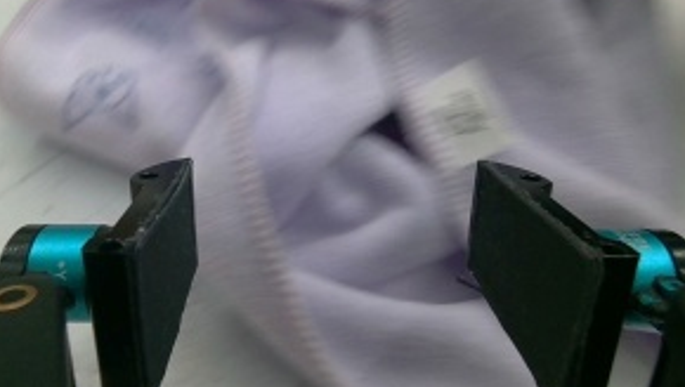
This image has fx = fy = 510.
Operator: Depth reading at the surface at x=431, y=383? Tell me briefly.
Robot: Roughly 15.3 centimeters from the viewpoint.
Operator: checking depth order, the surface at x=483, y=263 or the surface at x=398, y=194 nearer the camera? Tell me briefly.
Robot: the surface at x=483, y=263
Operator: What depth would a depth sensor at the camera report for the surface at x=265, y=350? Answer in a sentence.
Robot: I'd estimate 16.1 centimeters.
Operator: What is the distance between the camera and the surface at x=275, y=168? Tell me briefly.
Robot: About 16.1 centimeters from the camera.
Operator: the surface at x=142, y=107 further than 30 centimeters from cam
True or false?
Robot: false
